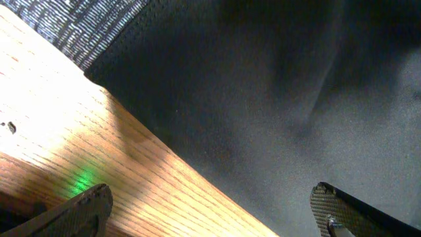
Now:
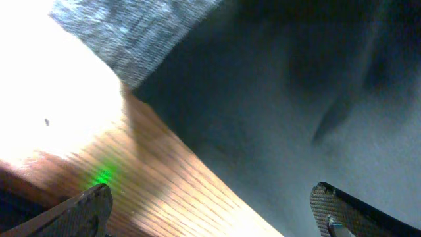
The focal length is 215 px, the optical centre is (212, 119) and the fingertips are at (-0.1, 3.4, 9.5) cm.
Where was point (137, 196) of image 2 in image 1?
[116, 198]
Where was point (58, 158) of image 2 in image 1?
[28, 163]
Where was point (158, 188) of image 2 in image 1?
[138, 189]
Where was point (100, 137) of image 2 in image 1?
[71, 139]
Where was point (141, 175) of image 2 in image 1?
[119, 177]
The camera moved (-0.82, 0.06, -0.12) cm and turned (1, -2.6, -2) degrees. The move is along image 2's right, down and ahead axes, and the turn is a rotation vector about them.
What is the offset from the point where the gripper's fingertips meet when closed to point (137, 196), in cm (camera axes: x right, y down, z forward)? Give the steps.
In image 1: (116, 198)
Lens distortion: small
With the camera's turn undone = (116, 198) rotated by (-1, 2.6, 2) degrees = (124, 198)
Disparity in x = 124 − 137 = -13 px
Pixels from centre = 124 − 212 = -88 px
Depth = (focal length × move right − pixels from centre × move ahead) ÷ disparity = (215 × (-0.82) − (-88) × (-0.12)) ÷ (-13) = (-176.3 − 10.56) ÷ (-13) = -186.86 ÷ (-13) = 14.4 cm
Right of the camera = (x − centre x) × depth ÷ focal length = (137 − 212) × 14.4 ÷ 215 = -5.0 cm
Down from the camera = (y − centre y) × depth ÷ focal length = (196 − 119) × 14.4 ÷ 215 = 5.2 cm
From the fingertips = (right, down, depth) − fingertips = (-5.0, 5.2, 14.4) − (-0.1, 3.4, 9.5) = (-4.9, 1.8, 4.9) cm
Would closing now pinch that exact spot? no
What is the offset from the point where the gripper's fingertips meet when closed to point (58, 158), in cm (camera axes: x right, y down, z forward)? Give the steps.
In image 1: (28, 163)
Lens distortion: small
With the camera's turn undone = (28, 163) rotated by (-1, 2.6, 2) degrees = (42, 159)
Disparity in x = 42 − 58 = -16 px
Pixels from centre = 42 − 212 = -170 px
Depth = (focal length × move right − pixels from centre × move ahead) ÷ disparity = (215 × (-0.82) − (-170) × (-0.12)) ÷ (-16) = (-176.3 − 20.4) ÷ (-16) = -196.7 ÷ (-16) = 12.3 cm
Right of the camera = (x − centre x) × depth ÷ focal length = (58 − 212) × 12.3 ÷ 215 = -8.8 cm
Down from the camera = (y − centre y) × depth ÷ focal length = (158 − 119) × 12.3 ÷ 215 = 2.2 cm
From the fingertips = (right, down, depth) − fingertips = (-8.8, 2.2, 12.3) − (-0.1, 3.4, 9.5) = (-8.7, -1.2, 2.8) cm
Would closing now pinch that exact spot? no
